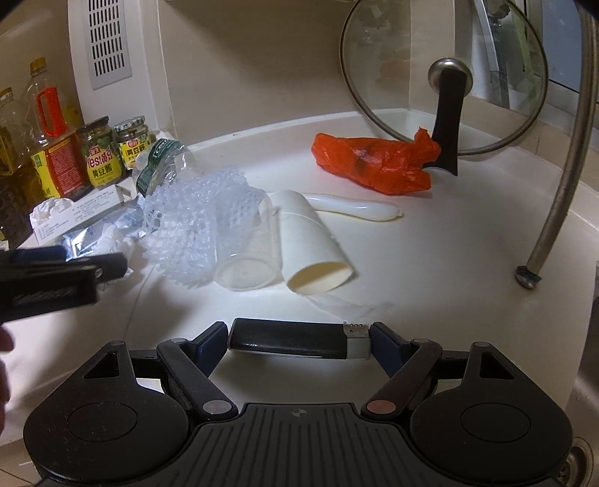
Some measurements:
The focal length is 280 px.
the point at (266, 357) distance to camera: 0.165 metres
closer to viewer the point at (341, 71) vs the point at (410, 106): The point at (341, 71)
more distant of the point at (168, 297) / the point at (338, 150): The point at (338, 150)
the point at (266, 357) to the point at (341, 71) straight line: 0.426 metres
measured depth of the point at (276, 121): 0.370 metres
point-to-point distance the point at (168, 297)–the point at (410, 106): 0.565 metres
